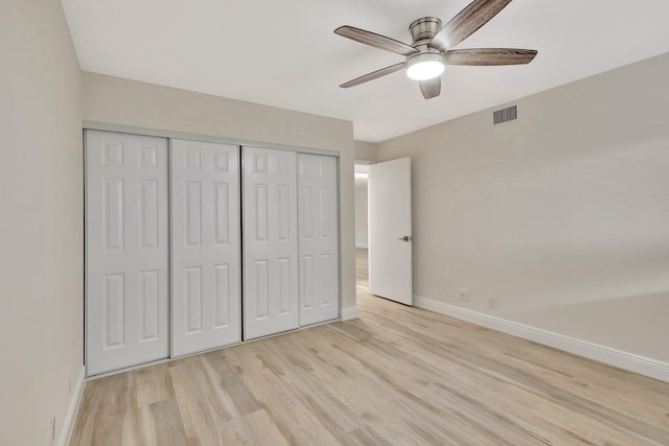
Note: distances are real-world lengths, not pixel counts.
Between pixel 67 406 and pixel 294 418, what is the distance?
4.50 ft

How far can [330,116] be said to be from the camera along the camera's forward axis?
3748 mm

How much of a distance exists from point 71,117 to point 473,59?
8.83 ft

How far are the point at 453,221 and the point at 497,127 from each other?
4.02ft

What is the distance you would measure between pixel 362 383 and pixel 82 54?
3.26 metres

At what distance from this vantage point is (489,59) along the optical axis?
193 centimetres

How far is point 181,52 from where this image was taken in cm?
226

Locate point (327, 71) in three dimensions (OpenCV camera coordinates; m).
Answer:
(-0.06, -1.27, 2.58)

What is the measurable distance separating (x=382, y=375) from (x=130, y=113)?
309 centimetres

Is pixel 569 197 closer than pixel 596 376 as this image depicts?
No

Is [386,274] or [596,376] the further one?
[386,274]

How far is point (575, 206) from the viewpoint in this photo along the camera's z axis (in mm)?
2904

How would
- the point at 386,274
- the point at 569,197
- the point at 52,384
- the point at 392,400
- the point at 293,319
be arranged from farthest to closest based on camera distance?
the point at 386,274 → the point at 293,319 → the point at 569,197 → the point at 392,400 → the point at 52,384

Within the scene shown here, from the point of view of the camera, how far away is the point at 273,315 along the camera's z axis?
339 centimetres

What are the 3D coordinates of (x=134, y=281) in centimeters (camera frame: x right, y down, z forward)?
(-174, 51, 268)

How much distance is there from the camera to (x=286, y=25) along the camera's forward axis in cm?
196

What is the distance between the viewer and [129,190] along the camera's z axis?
8.75ft

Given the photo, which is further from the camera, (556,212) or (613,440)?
(556,212)

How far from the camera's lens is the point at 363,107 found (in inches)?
135

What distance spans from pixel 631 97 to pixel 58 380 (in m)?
4.48

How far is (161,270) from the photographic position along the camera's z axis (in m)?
2.80

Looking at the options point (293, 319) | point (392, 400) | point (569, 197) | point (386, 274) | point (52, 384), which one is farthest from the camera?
point (386, 274)

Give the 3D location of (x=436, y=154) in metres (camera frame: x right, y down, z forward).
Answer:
(1.39, -0.94, 4.19)
